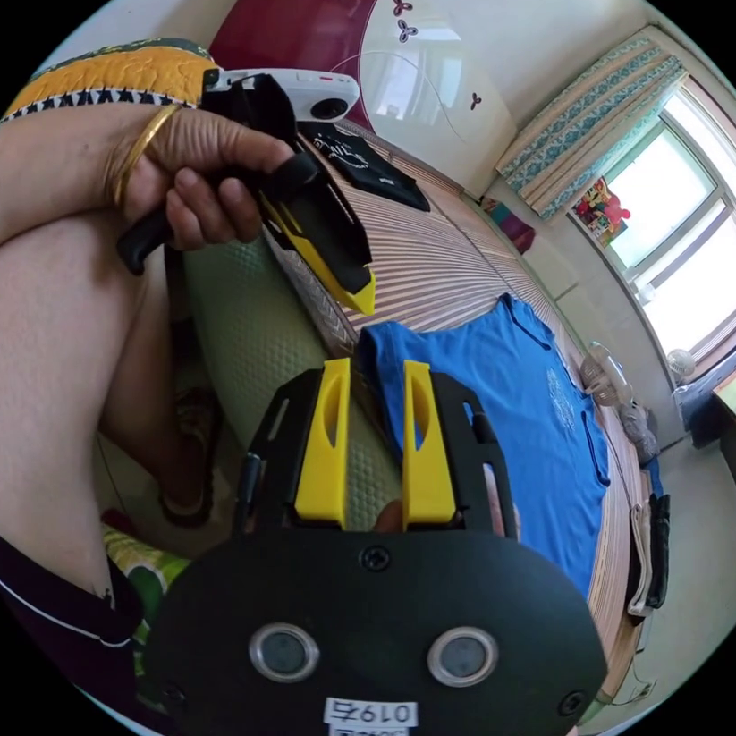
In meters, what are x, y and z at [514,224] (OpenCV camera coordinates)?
(1.262, -1.237, 1.740)

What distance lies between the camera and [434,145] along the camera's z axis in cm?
105.2

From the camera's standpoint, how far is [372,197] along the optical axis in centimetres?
53.9

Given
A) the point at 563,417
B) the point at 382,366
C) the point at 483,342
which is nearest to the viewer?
the point at 382,366

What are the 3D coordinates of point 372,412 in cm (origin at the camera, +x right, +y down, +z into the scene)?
(0.5, 4.5, 25.2)

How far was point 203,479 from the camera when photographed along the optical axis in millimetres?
512

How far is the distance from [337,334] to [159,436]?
0.33m

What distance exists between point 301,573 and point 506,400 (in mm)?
414

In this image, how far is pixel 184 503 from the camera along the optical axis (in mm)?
453

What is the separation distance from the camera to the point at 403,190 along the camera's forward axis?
67.2 cm

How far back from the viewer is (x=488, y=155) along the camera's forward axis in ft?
4.46

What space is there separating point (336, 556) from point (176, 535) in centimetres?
73.1

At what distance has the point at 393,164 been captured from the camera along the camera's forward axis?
941 mm

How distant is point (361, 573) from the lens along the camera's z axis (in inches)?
1.66

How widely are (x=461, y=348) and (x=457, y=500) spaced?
337 millimetres

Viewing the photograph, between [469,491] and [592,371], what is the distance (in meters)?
1.39

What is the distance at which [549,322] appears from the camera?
101.1cm

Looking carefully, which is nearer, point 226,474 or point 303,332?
point 303,332

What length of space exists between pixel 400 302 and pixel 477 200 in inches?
88.31

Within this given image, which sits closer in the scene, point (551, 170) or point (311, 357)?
point (311, 357)

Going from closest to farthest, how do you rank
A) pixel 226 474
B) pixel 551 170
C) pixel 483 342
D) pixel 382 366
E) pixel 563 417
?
1. pixel 382 366
2. pixel 483 342
3. pixel 563 417
4. pixel 226 474
5. pixel 551 170

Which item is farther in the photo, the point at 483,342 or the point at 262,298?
the point at 483,342

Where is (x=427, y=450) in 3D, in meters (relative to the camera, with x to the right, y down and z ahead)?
(0.018, 0.026, 0.075)
